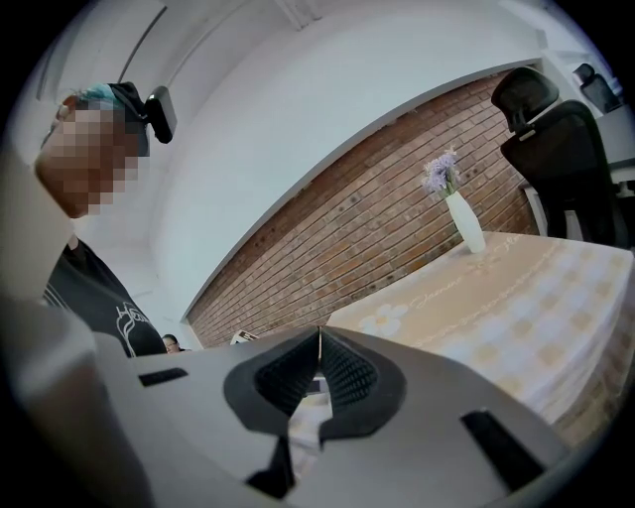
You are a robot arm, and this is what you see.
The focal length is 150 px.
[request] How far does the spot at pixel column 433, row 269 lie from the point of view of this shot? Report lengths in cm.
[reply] Close to 50.2cm.
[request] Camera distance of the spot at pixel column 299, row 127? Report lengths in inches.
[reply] 26.8in, roughly.
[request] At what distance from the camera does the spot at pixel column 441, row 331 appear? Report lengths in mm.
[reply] I'd estimate 242mm.
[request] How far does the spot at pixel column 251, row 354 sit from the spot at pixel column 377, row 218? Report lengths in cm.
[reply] Around 80.3cm, point to point.
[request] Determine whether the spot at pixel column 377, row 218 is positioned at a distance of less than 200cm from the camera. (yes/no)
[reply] yes
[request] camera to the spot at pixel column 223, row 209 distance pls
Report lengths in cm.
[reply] 96.4cm.
